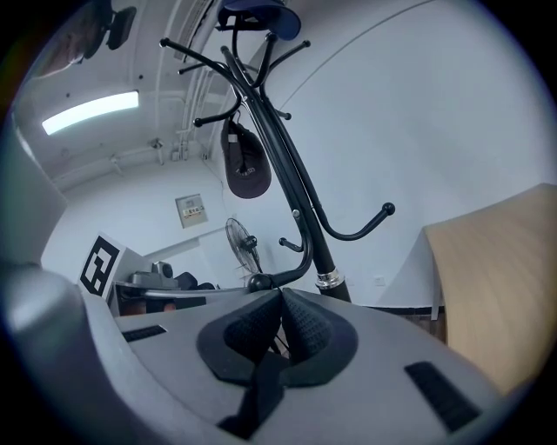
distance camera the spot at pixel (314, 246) 0.20m
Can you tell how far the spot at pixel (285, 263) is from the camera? 1.80m
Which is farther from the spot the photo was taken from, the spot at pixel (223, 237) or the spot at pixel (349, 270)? the spot at pixel (223, 237)
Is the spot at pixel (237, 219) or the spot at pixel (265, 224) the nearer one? the spot at pixel (265, 224)
